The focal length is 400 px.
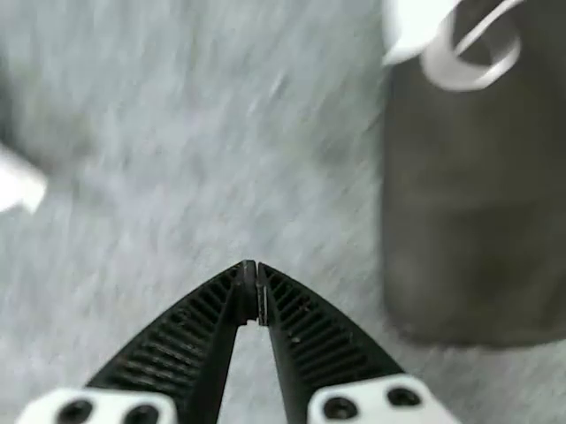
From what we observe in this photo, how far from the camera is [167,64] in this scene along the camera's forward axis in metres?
0.16

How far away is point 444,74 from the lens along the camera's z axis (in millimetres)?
162

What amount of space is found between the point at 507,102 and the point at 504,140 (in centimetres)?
1.5

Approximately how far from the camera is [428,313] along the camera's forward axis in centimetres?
19.2

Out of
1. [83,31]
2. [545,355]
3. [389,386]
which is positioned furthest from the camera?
[545,355]

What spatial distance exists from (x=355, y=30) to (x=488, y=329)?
5.99 inches

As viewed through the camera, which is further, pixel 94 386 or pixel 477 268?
pixel 477 268

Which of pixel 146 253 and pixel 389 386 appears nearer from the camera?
pixel 389 386

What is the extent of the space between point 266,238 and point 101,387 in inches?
4.34

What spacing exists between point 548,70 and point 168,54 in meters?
0.15

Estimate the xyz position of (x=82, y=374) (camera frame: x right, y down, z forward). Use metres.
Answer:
(-0.095, 0.084, 0.203)

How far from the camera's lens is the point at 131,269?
0.616 ft

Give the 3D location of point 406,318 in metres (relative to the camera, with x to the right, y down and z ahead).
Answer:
(0.065, 0.053, 0.193)

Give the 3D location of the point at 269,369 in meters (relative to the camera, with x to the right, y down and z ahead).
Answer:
(-0.001, 0.081, 0.201)

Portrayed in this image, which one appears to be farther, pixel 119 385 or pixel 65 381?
pixel 65 381

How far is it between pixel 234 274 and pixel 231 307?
0.047ft

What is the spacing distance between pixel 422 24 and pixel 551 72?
5.7cm

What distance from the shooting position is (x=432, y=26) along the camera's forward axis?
0.16 m

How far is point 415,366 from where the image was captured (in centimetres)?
20.1

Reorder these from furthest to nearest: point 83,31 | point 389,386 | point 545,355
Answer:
point 545,355
point 83,31
point 389,386

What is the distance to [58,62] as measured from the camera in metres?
0.16

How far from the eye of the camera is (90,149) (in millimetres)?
173

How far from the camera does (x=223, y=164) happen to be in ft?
0.57
